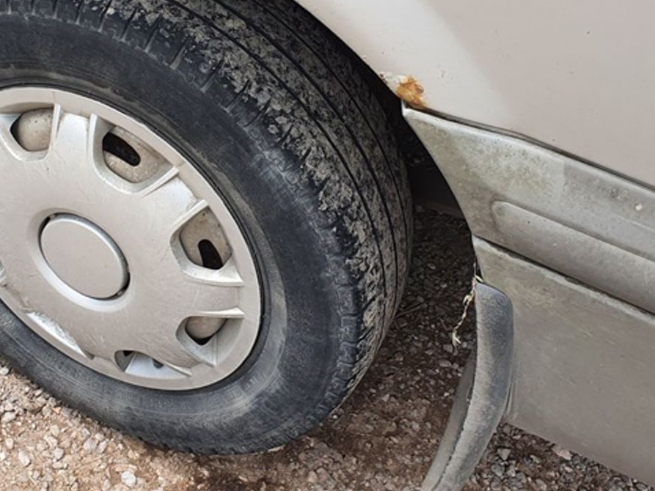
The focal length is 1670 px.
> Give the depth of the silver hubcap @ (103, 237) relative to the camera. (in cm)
about 178.5 centimeters
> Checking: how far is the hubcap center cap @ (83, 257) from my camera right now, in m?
about 1.816 meters
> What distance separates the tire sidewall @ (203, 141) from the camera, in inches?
about 65.5 inches
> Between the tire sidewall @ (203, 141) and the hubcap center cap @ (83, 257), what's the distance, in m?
about 0.236 meters
